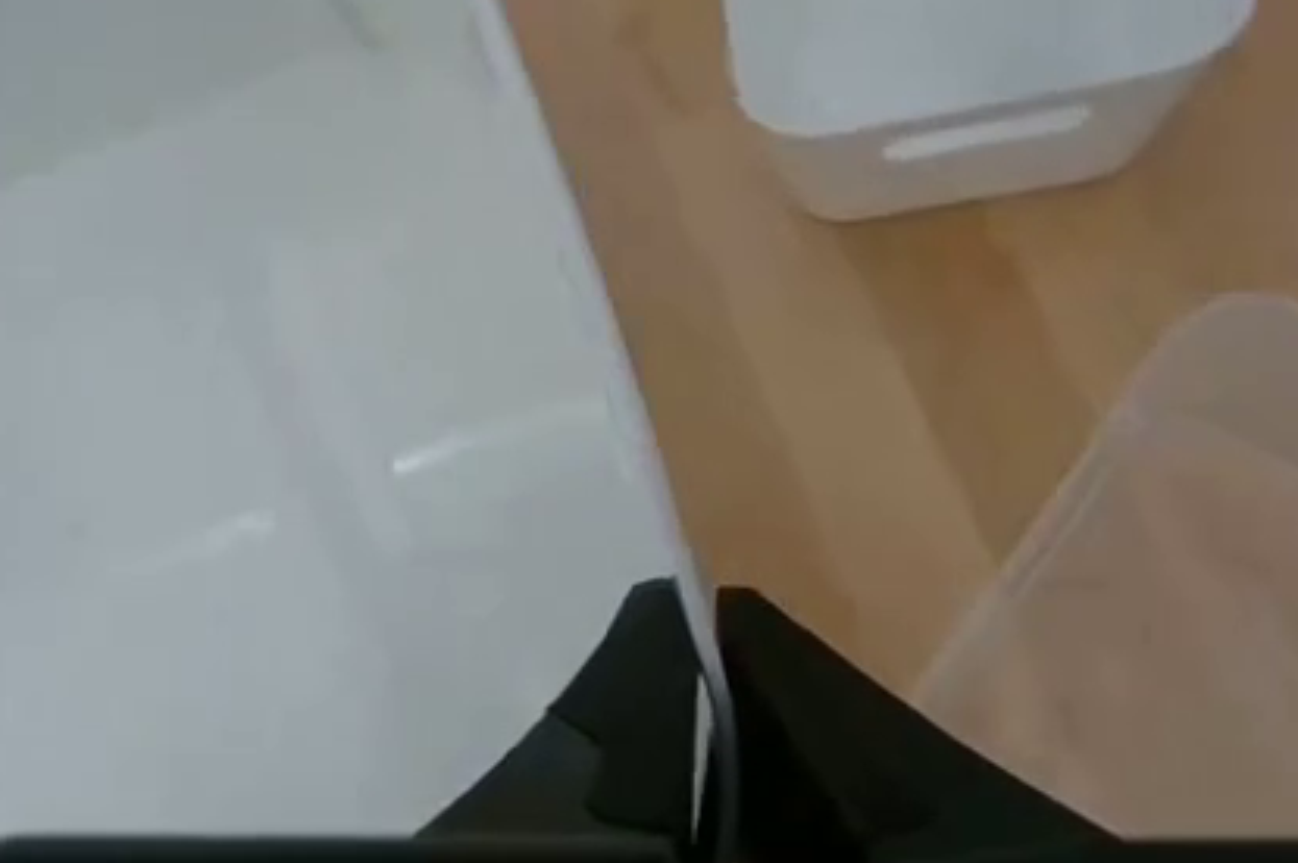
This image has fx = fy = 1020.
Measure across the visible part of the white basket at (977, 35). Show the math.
True size ≈ 12.8 cm
Opposite edges: (733, 57), (1211, 57)
Size in pixels = 1211 - 733 = 478 px
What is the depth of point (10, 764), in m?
0.222
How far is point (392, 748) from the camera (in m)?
0.208
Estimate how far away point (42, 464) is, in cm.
22.8
